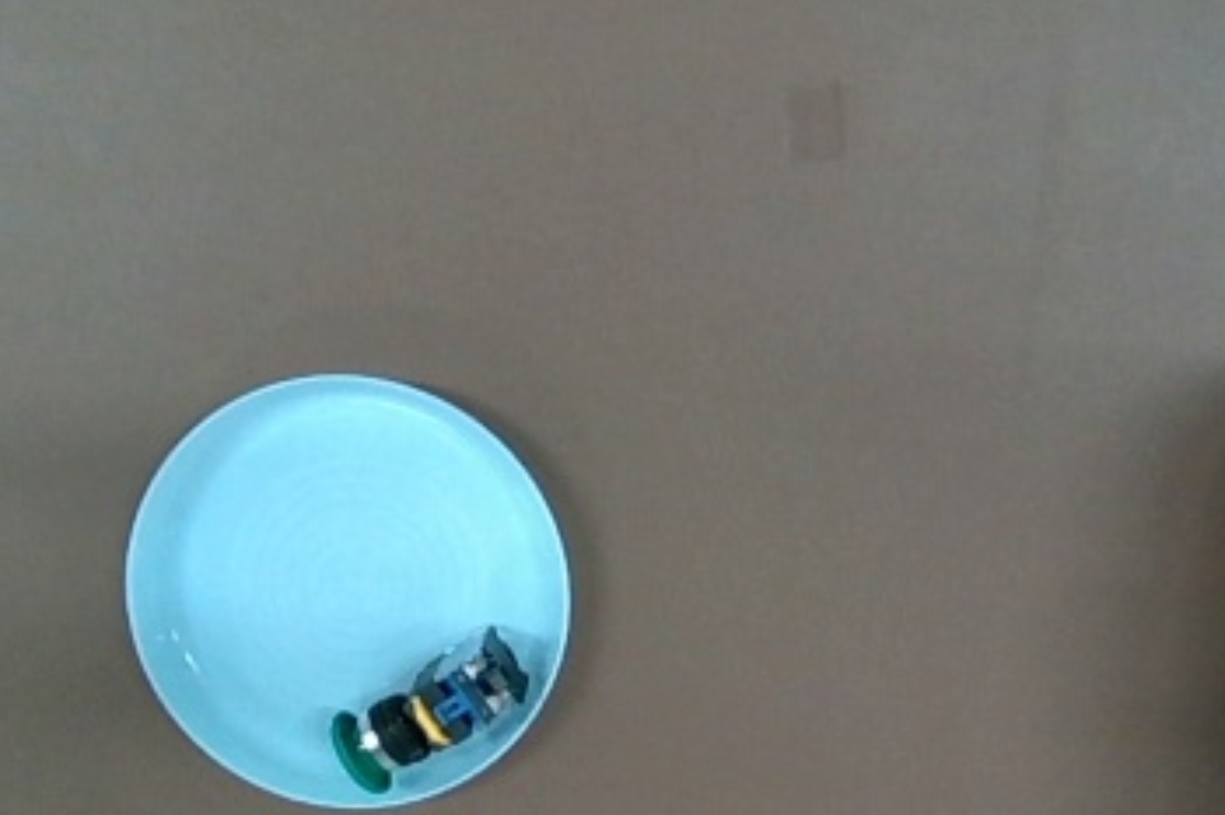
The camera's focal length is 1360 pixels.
The light blue plate at pixel <341, 529> width, in cm? Round it. 18 centimetres
